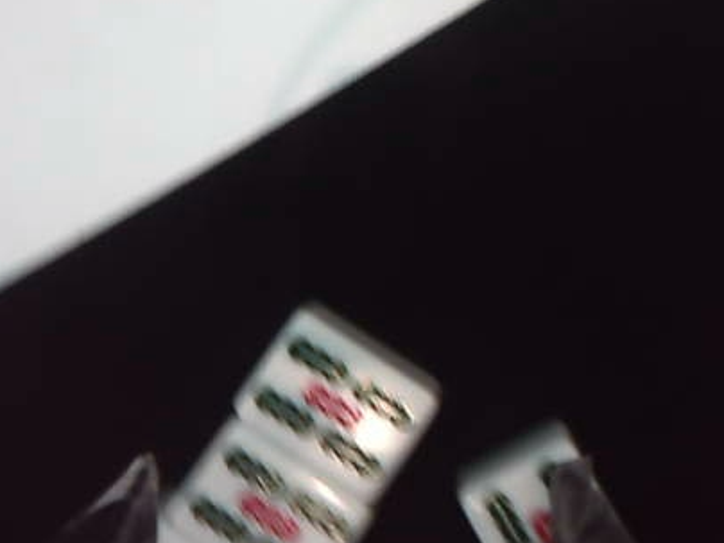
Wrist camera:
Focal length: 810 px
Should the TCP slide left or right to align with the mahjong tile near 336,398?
Left

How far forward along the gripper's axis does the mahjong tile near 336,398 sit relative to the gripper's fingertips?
3.6 in

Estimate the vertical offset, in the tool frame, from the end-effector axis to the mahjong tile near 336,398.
Down by 2.9 in

